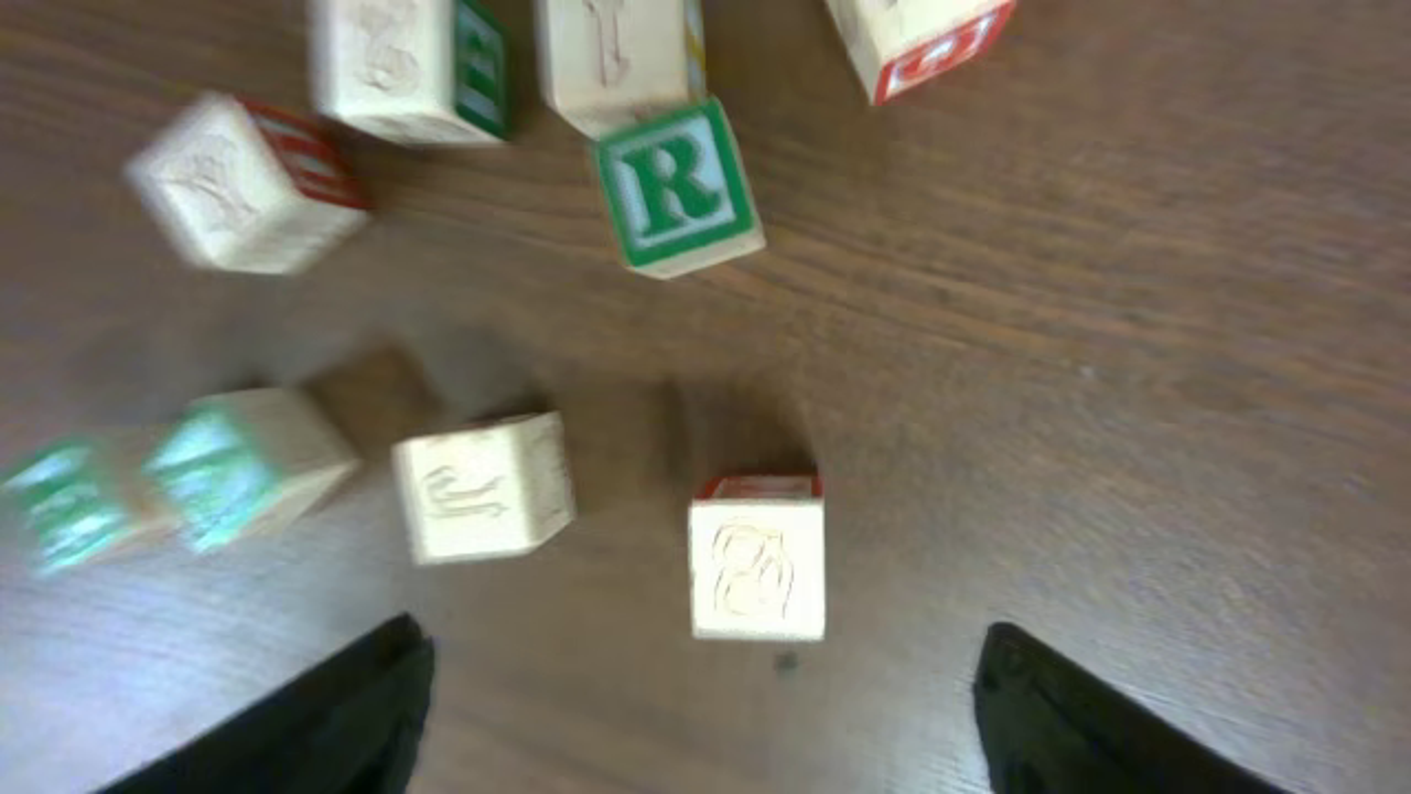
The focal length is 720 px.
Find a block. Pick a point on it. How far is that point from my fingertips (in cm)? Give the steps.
Where the fingertips would meet: at (697, 657), depth: about 9.5 cm
Block: at (757, 514), depth: about 15.5 cm
Ahead = object depth - fingertip depth = 15.5 - 9.5 = 6.0 cm
Right of the fingertips: about 1.3 cm
Down from the fingertips: about -0.9 cm
Total distance = sqrt(ahead^2 + right^2 + down^2) = sqrt(6.0^2 + 1.3^2 + (-0.9)^2) = 6.2 cm
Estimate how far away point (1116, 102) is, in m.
0.17
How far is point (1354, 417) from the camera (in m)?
0.16
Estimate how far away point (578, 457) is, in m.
0.19
